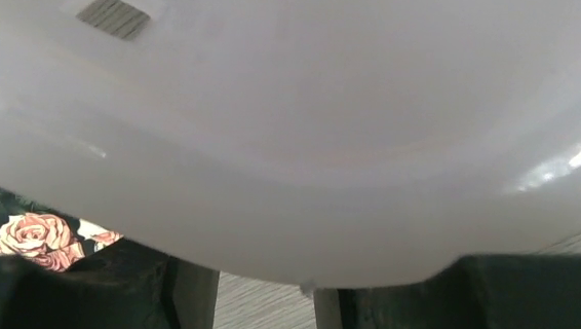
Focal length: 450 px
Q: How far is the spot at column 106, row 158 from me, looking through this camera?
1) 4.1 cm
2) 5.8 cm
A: 1
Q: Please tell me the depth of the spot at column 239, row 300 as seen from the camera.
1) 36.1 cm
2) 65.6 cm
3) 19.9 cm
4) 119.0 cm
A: 3
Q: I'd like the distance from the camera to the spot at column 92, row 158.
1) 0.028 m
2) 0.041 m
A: 2
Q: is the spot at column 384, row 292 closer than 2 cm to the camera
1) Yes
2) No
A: 2
